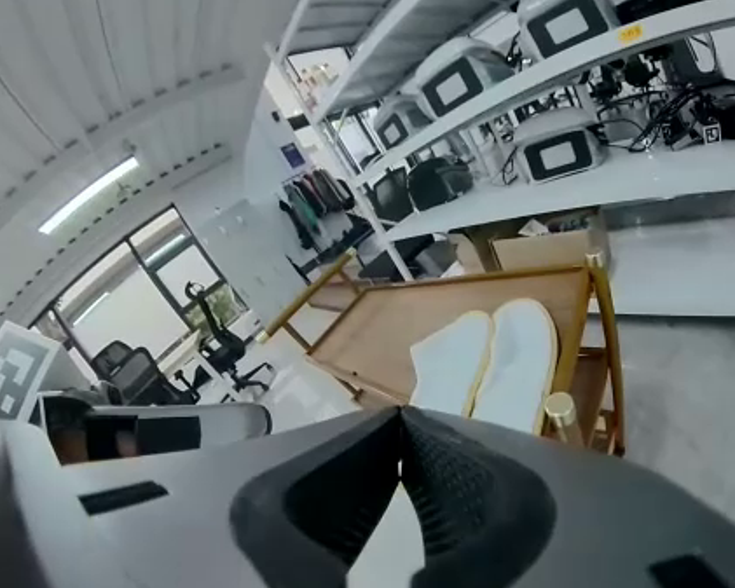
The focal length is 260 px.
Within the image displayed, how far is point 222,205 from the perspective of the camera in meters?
3.787

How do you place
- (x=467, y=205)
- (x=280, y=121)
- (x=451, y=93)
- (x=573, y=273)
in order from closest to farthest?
(x=573, y=273)
(x=451, y=93)
(x=467, y=205)
(x=280, y=121)

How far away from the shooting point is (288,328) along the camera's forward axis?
2.369 feet

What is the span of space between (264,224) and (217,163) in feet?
4.156

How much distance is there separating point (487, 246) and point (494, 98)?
690 millimetres

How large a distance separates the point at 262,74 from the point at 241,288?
2756 mm

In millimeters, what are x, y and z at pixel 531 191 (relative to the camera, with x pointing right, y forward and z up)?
(616, 843, 393)

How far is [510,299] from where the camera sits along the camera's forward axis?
38.9cm

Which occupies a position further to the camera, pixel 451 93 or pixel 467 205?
pixel 467 205

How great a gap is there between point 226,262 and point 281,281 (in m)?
0.859

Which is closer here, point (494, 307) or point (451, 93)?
point (494, 307)

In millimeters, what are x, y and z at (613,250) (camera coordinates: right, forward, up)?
(1120, 897, 193)

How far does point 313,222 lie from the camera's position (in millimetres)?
4183

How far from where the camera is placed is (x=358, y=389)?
0.804 m

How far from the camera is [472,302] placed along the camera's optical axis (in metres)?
0.452

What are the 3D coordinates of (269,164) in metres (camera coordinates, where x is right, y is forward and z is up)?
(-1.676, 4.078, 2.128)

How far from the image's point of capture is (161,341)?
11.983 feet

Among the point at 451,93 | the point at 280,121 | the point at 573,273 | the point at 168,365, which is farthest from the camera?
the point at 280,121

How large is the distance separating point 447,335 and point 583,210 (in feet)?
3.291

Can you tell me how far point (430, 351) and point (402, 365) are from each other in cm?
12.6

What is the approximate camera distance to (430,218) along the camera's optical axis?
4.247 ft

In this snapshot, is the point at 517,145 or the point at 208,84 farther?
the point at 208,84

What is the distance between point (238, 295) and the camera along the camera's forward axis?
149.94 inches
